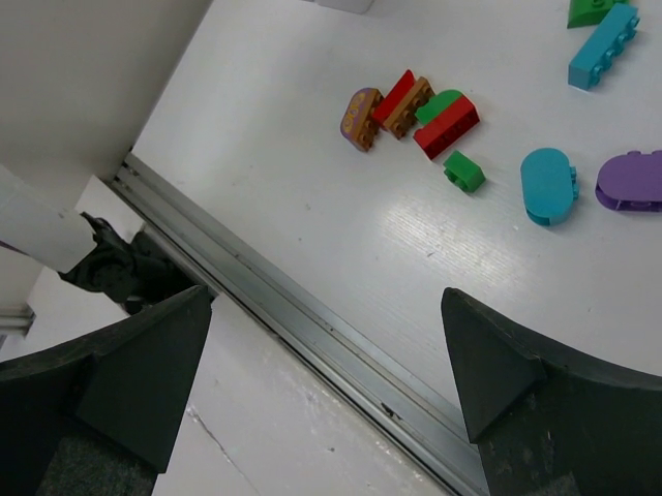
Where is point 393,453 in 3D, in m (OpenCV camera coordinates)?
(0.051, 0.198, 0.383)

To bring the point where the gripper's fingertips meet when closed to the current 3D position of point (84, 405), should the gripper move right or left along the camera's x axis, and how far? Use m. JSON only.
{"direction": "left", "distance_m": 0.044}

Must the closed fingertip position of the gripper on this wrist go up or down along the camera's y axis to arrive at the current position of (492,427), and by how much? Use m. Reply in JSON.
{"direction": "down", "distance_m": 0.026}

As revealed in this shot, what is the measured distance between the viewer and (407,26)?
0.483 meters

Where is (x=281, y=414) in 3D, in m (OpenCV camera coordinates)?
(-0.065, 0.189, 0.449)

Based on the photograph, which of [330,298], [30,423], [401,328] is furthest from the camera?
[330,298]

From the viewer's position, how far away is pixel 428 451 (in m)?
0.383

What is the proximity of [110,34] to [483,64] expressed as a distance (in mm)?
573

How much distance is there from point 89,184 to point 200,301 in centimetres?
71.9

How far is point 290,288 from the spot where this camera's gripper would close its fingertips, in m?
0.347

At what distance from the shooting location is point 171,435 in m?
0.118

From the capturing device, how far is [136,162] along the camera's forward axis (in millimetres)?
703

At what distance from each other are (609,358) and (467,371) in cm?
27.6

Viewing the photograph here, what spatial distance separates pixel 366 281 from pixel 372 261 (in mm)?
22

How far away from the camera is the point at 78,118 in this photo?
66.2 centimetres

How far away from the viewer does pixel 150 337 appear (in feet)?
0.343

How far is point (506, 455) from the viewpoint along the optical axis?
9.1 cm

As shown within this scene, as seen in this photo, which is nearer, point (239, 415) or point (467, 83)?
point (467, 83)

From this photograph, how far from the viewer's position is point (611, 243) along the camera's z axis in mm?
339

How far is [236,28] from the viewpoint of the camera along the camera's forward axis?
0.634 metres

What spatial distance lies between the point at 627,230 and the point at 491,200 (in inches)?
4.48

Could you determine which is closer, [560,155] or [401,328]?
[560,155]

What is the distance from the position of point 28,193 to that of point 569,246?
19.87 inches

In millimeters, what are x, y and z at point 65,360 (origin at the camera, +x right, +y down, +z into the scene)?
(-55, 23, 81)

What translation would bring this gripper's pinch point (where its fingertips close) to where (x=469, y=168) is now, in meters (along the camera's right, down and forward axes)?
(0.127, -0.090, 0.230)

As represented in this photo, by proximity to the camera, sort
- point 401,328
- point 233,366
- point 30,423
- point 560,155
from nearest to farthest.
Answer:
point 30,423 < point 560,155 < point 401,328 < point 233,366
